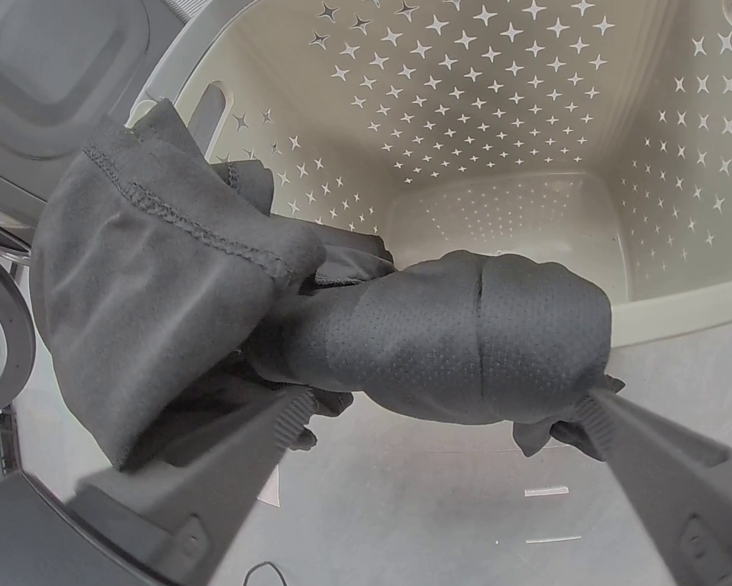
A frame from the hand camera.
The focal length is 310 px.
- Is the spot at pixel (407,475) farther from the camera than the spot at pixel (449,6), or is it the other way around?
- the spot at pixel (407,475)
- What is the depth value of the spot at pixel (445,109)? Round it.
- 0.27 meters
- Tell me the distance from the viewpoint to the spot at pixel (190,92). Round it.
- 0.18 meters
- How far does the camera sit from the spot at pixel (423,506)? Round it.
- 0.36 meters
- Find the depth of the spot at pixel (684,19). Round it.
- 0.08 meters
